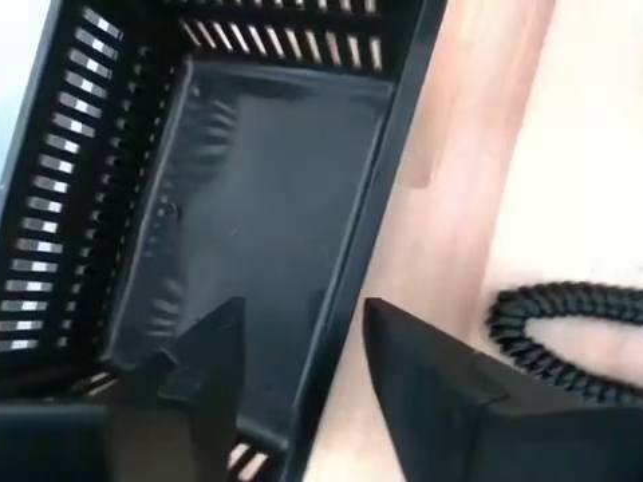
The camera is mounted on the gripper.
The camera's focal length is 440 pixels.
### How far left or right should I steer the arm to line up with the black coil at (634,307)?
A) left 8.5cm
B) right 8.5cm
B)

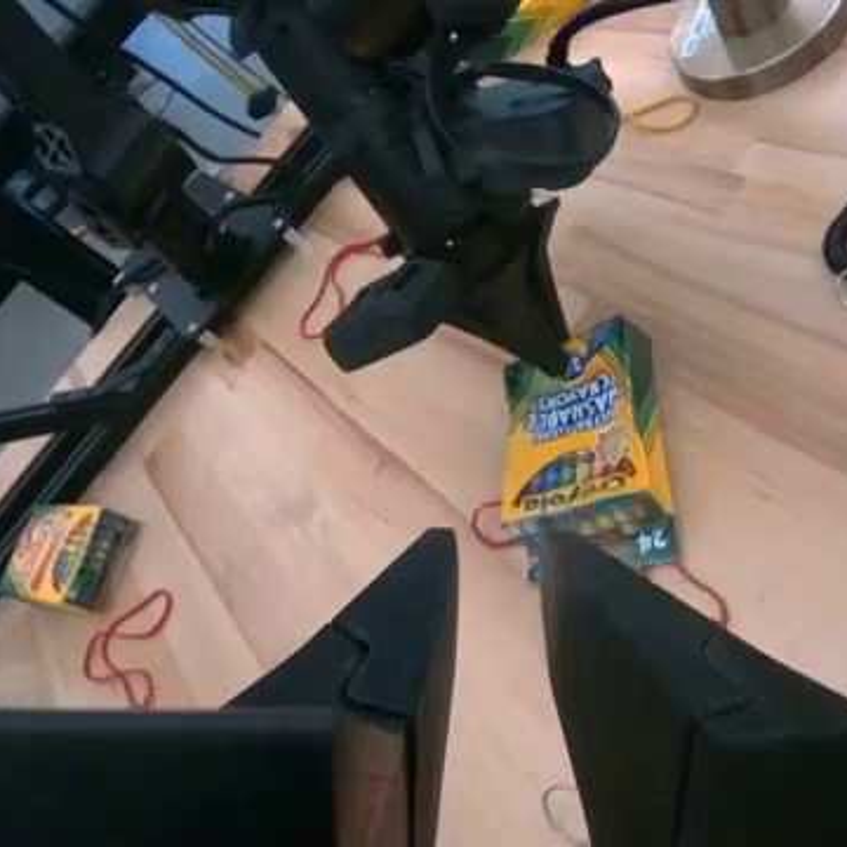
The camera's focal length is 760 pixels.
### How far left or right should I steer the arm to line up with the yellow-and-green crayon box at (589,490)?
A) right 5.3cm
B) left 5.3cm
A)

